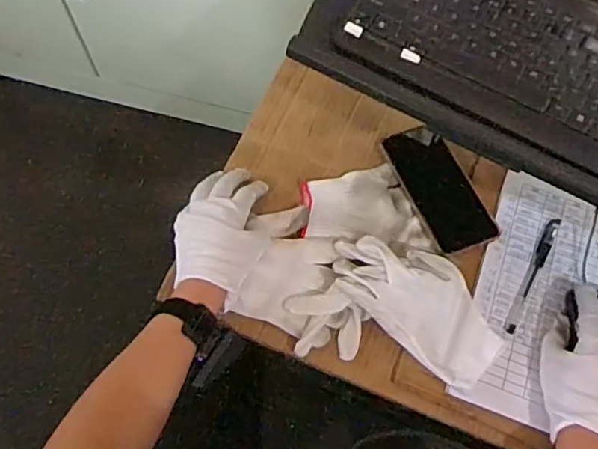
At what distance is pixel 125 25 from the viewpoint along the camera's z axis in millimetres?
1129

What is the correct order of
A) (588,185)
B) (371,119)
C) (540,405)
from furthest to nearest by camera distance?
(371,119)
(540,405)
(588,185)

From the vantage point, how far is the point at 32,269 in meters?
1.312

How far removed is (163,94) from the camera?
1.266m

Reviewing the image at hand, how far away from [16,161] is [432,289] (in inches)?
46.33

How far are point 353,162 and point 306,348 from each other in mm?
238

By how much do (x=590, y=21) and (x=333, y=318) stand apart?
0.372 meters

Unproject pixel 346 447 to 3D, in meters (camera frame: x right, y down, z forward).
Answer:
(0.048, 0.226, 0.598)

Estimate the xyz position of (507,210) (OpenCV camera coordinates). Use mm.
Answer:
(238, -16, 675)

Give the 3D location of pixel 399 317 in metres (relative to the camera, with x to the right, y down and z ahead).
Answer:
(0.104, 0.096, 0.611)

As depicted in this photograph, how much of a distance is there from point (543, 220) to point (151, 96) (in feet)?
2.919

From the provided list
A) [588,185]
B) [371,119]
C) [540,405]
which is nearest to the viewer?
[588,185]

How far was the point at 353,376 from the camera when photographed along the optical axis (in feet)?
2.007

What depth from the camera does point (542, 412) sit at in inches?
23.06

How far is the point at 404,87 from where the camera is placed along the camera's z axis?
53.1 cm

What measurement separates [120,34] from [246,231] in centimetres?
70.0

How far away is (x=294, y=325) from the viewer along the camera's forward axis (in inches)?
24.51

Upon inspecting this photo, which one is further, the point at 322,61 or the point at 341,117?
the point at 341,117

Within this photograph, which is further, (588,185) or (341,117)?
(341,117)

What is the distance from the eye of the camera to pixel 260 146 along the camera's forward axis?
2.357ft

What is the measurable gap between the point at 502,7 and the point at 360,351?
0.360 meters

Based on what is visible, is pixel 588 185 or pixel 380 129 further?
pixel 380 129

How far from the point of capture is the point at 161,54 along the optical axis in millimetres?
1174
